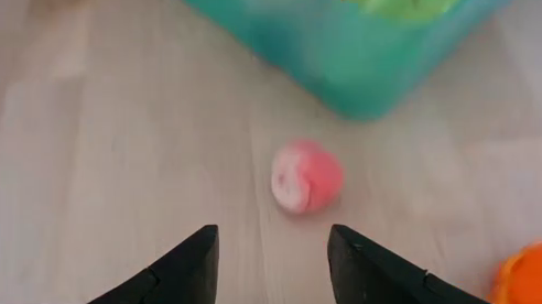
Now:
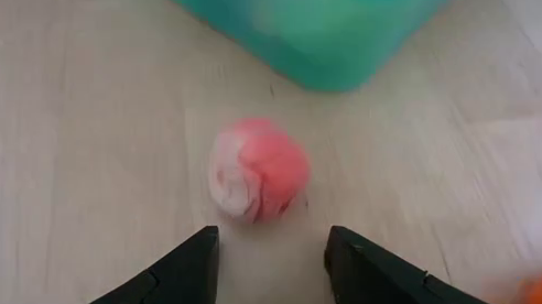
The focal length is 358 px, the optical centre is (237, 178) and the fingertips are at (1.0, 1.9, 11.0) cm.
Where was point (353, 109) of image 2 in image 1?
[378, 134]
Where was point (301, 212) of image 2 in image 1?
[336, 210]
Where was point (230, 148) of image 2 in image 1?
[289, 159]
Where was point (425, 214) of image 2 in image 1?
[428, 214]
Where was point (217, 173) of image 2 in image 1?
[278, 178]
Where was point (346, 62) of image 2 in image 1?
[373, 96]
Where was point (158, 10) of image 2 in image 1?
[228, 49]
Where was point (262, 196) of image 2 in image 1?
[310, 196]
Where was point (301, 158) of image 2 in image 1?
[337, 172]
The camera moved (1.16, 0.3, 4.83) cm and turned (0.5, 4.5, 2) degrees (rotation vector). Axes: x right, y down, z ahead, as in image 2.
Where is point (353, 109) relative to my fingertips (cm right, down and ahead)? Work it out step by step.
Same point in image 1: (378, 134)
Lens distortion: small
With the camera's turn undone = (378, 134) rotated by (-0.5, -4.5, -2) degrees = (345, 134)
Parallax in y = 134 − 109 = 25 px
Pixels from centre = 134 − 178 = -44 px
Depth = (focal length × move down − pixels from centre × move ahead) / parallax = (358 × 0.3 − (-44) × 4.83) / 25 = (107.4 − (-212.52)) / 25 = 319.92 / 25 = 12.8 cm
Right of the camera = (x − centre x) × depth / focal length = (353 − 237) × 12.8 / 358 = 4.1 cm
Down from the camera = (y − centre y) × depth / focal length = (109 − 178) × 12.8 / 358 = -2.5 cm
From the fingertips = (right, down, depth) − fingertips = (4.1, -2.5, 12.8) − (1.0, 1.9, 11.0) = (3.1, -4.4, 1.8) cm
Would closing now pinch that exact spot? no
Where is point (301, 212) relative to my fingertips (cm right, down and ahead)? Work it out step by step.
Same point in image 1: (336, 210)
Lens distortion: small
With the camera's turn undone = (336, 210) rotated by (-0.5, -4.5, -2) degrees = (307, 210)
Parallax in x = 307 − 301 = 6 px, too small to triangulate
Depth by eye ≈ 11.5 cm
Right of the camera = (x − centre x) × depth / focal length = (301 − 237) × 11.5 / 358 = 2.1 cm
Down from the camera = (y − centre y) × depth / focal length = (212 − 178) × 11.5 / 358 = 1.1 cm
From the fingertips = (right, down, depth) − fingertips = (2.1, 1.1, 11.5) − (1.0, 1.9, 11.0) = (1.1, -0.8, 0.5) cm
Would closing now pinch that exact spot? maybe
